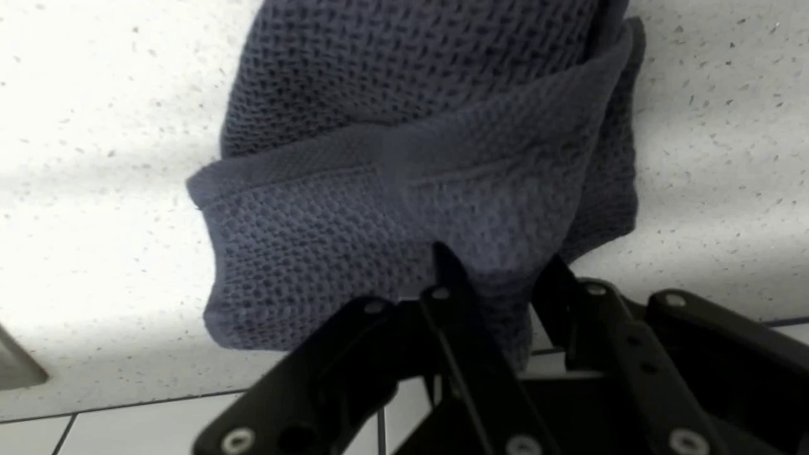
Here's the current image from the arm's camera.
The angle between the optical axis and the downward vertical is 39°.
